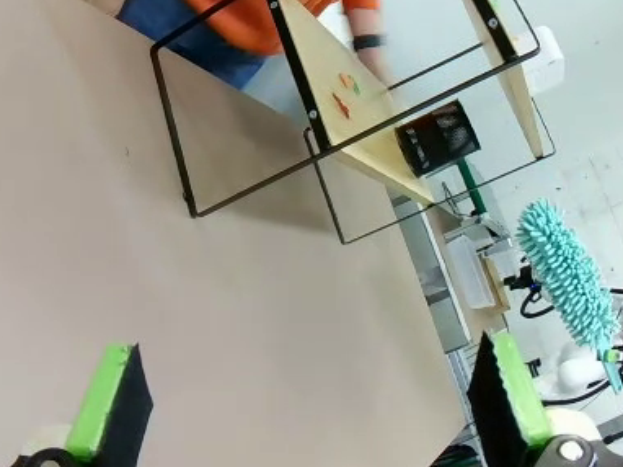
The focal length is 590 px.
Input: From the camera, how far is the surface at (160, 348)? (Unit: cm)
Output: 45
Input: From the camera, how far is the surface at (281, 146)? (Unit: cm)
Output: 89
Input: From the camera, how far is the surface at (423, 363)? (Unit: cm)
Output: 107
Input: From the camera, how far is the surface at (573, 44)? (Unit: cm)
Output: 376
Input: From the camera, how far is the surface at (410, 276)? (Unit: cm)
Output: 124
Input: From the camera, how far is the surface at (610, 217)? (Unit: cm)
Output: 366
